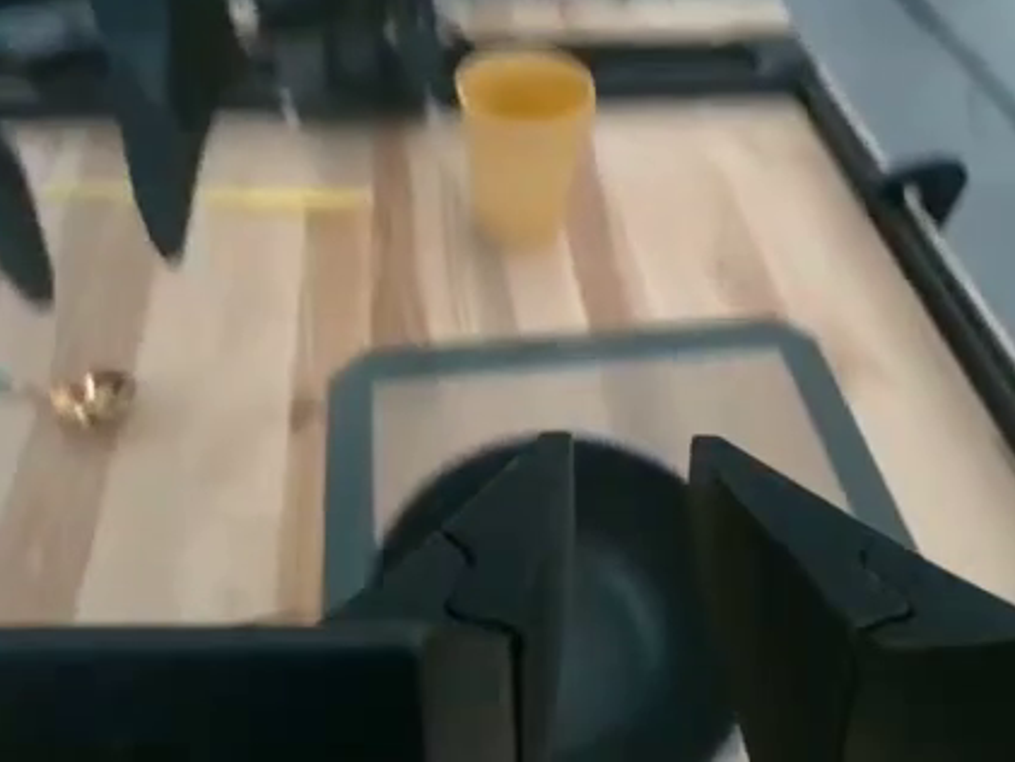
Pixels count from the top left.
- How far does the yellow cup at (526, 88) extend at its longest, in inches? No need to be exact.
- 5 in
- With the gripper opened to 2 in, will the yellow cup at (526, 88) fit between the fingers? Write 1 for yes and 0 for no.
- 0
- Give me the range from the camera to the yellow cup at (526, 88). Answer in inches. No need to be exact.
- 19 in
